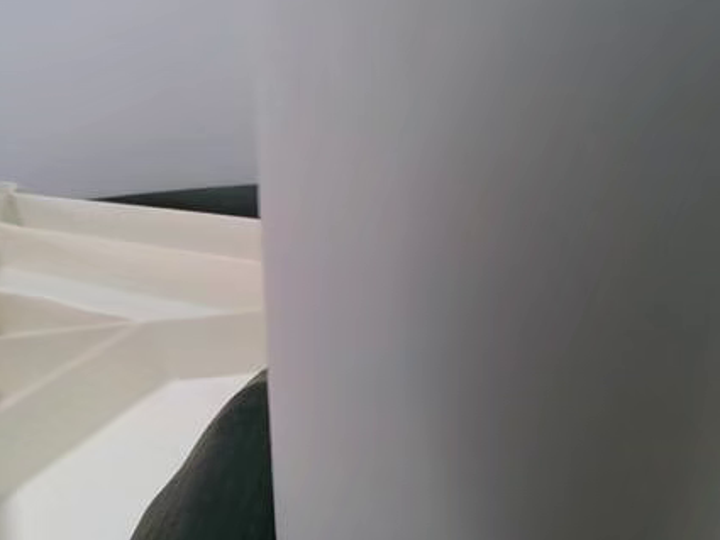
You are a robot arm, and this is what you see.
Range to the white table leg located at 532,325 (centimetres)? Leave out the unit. 4.8
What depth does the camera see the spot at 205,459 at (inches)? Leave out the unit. 2.6
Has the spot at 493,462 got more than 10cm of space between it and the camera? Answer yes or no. no
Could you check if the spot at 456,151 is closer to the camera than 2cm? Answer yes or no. no
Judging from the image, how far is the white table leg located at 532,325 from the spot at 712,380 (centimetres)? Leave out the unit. 1.5
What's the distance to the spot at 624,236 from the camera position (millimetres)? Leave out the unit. 46
